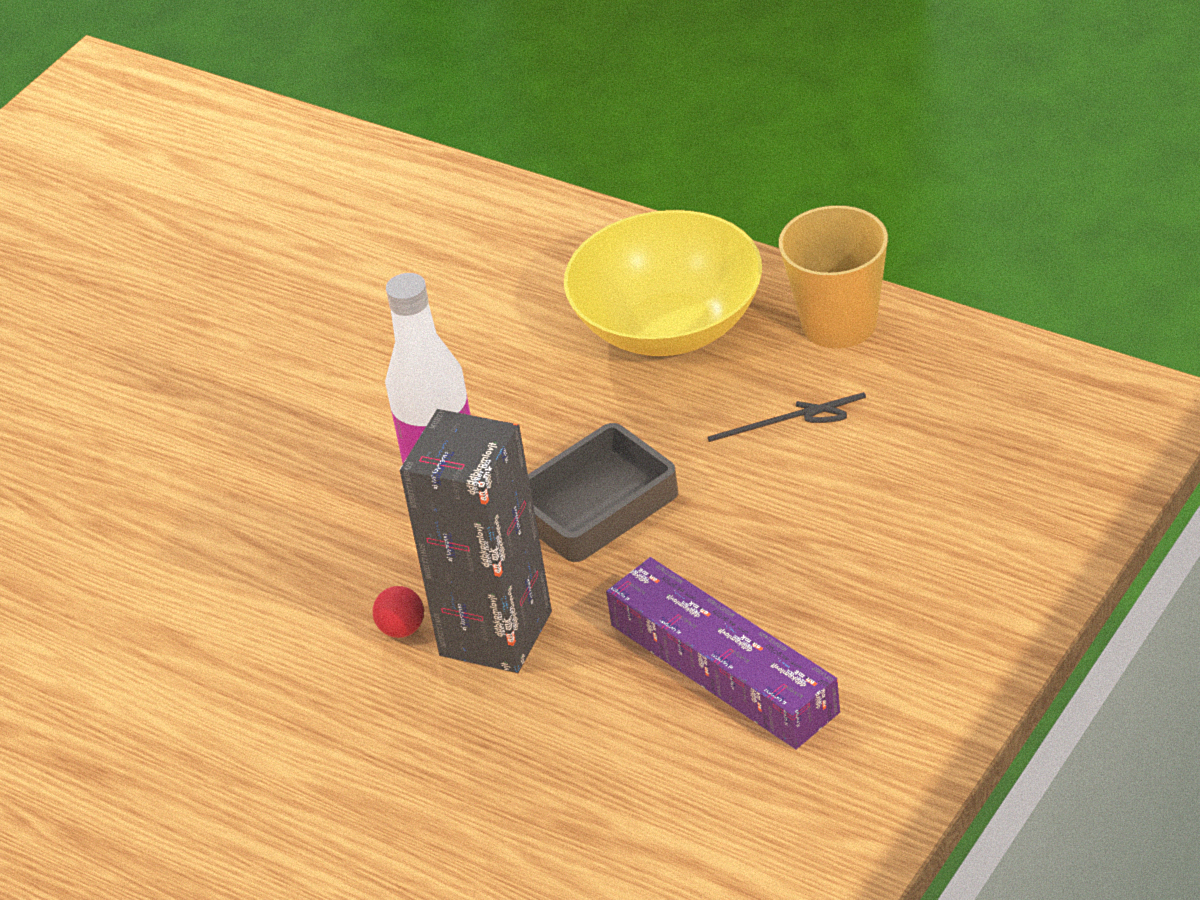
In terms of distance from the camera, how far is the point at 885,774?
221.6 cm

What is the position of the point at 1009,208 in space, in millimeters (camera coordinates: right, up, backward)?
(490, 289, -3685)

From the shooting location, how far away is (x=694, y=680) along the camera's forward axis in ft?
7.55

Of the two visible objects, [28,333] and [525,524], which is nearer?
[525,524]

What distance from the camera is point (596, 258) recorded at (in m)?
2.62

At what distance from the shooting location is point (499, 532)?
88.19 inches

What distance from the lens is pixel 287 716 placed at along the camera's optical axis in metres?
2.32

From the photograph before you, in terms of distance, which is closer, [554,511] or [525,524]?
[525,524]

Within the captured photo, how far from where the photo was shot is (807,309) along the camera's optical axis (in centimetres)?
253.4

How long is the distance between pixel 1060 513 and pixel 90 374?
840 millimetres

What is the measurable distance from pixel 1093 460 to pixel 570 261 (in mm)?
476

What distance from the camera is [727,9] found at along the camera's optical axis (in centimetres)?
404.8

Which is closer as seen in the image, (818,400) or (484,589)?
(484,589)

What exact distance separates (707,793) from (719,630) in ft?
0.43

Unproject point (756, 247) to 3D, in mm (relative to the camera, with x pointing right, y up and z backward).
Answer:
(131, 169, -2579)

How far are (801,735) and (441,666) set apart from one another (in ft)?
0.95

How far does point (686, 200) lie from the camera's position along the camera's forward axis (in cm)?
376.5
